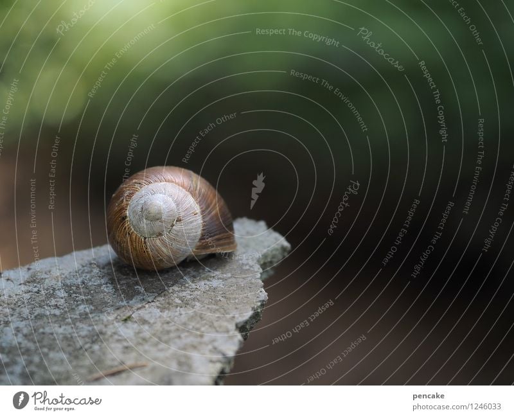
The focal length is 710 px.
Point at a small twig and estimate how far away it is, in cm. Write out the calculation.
Position in the image: (116, 371)
Edges: (87, 379), (146, 362)
Size in the image = sqrt((146 - 87)^2 + (379 - 362)^2) = 61 px
True size ≈ 1.6 cm
Depth = focal length * true size / size in the image = 710 * 1.6 / 61 = 18.6 cm
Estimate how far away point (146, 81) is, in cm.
30.0
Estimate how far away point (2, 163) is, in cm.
30.6
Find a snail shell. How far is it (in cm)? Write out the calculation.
Position in the image: (167, 219)
Edges: (106, 218), (231, 219)
Size in the image = sqrt((231 - 106)^2 + (219 - 218)^2) = 125 px
True size ≈ 3.9 cm
Depth = focal length * true size / size in the image = 710 * 3.9 / 125 = 22.2 cm
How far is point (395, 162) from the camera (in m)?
0.287
